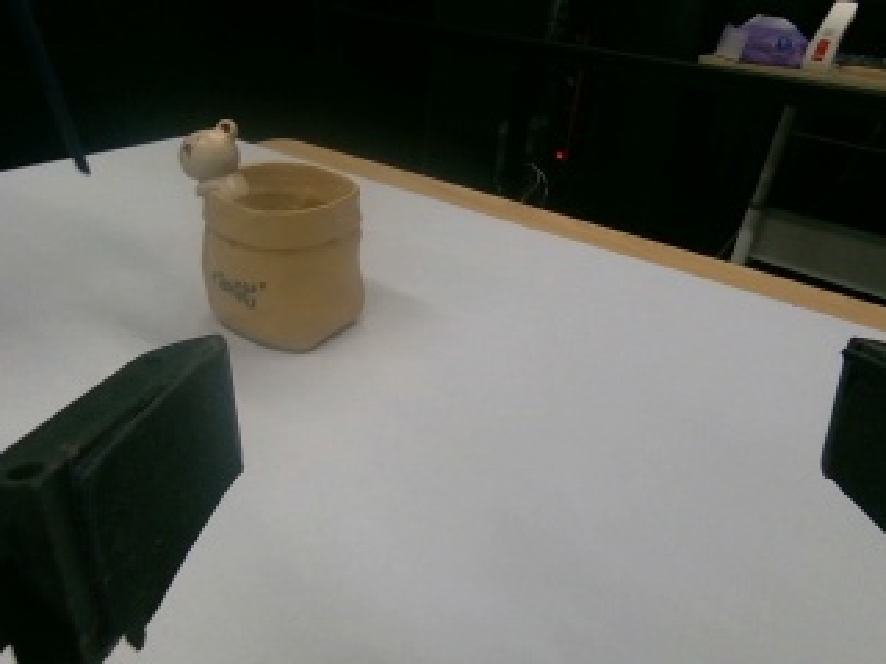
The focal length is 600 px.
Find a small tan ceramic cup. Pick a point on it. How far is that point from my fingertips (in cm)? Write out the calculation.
Where the fingertips would meet: at (522, 367), depth ~ 11.2 cm
Small tan ceramic cup: at (283, 239), depth ~ 27.6 cm
Ahead = object depth - fingertip depth = 27.6 - 11.2 = 16.4 cm
Right of the fingertips ~ -9.6 cm
Down from the fingertips ~ -4.9 cm
Distance = sqrt(ahead**2 + right**2 + down**2) = sqrt(16.4**2 + (-9.6)**2 + (-4.9)**2) = 19.6 cm
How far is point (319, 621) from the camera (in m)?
0.187
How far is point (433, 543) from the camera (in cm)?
21.6
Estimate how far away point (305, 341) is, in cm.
30.5
